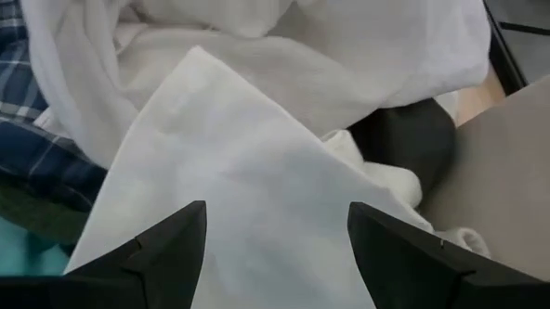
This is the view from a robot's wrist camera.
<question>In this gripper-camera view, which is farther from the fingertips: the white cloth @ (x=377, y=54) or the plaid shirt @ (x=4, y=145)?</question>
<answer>the plaid shirt</answer>
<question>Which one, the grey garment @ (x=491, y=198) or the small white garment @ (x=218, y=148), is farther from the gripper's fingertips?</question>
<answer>the grey garment</answer>
